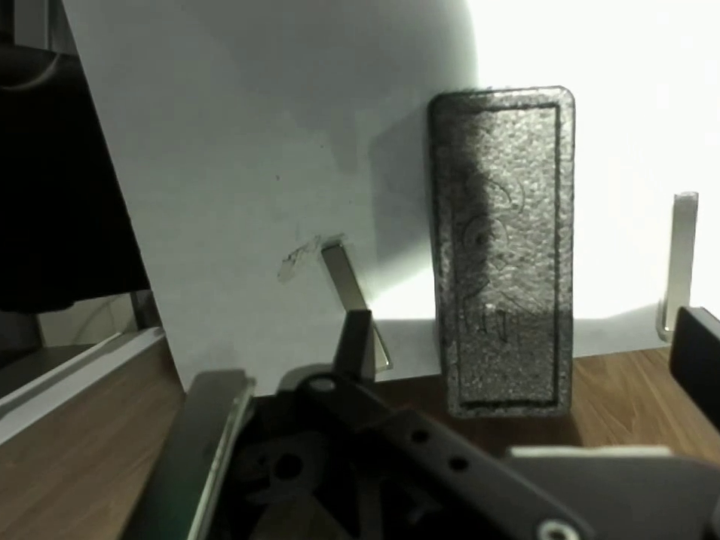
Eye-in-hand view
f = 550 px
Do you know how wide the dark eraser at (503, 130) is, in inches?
around 2.0 in
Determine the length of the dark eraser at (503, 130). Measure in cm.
around 12.1 cm
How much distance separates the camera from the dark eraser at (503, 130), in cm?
around 19.6 cm
